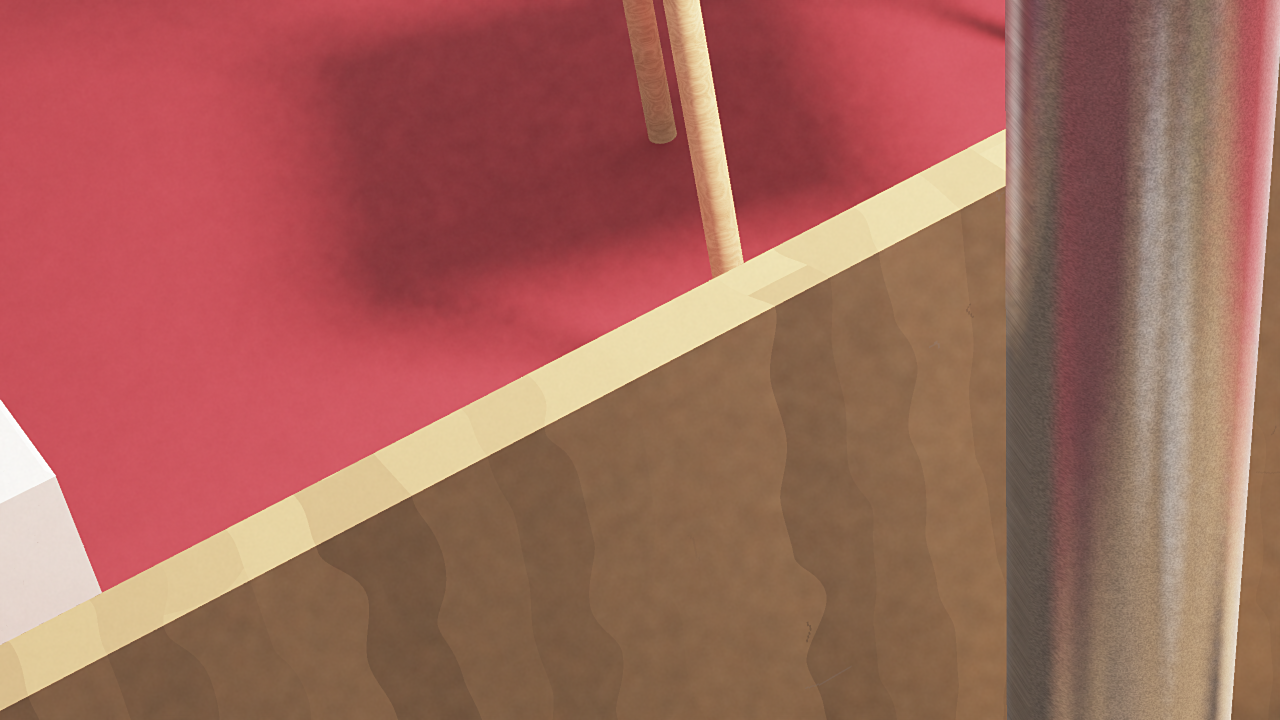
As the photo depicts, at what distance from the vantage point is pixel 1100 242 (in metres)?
0.48

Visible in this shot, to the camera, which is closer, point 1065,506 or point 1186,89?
point 1186,89

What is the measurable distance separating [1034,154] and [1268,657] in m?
0.42

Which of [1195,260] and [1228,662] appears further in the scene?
[1228,662]

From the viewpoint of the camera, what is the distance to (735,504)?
0.69 meters

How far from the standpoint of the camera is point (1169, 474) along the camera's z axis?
1.684ft

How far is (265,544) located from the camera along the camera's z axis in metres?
0.62

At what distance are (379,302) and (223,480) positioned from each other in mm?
257

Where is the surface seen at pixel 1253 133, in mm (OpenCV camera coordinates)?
(108, -40, 472)

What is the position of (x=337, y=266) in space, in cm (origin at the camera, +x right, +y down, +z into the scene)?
(-28.7, -8.9, 253.1)

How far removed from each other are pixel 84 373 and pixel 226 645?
1893 mm

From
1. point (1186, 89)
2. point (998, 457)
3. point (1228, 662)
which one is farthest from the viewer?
point (998, 457)

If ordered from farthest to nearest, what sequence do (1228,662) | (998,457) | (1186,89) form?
(998,457) → (1228,662) → (1186,89)

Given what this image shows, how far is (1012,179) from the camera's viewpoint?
492mm

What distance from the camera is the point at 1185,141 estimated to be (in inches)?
18.29

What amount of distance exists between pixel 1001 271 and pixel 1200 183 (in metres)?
0.23

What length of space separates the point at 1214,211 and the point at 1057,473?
69 millimetres

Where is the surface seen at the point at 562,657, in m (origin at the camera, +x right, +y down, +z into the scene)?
(-0.020, 0.076, 0.680)

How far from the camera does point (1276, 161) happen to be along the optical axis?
73.6cm

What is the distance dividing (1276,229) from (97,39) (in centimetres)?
233.8

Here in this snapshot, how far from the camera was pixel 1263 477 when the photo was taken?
2.640 feet

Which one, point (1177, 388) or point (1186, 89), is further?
point (1177, 388)

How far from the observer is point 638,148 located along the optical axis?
260.4cm
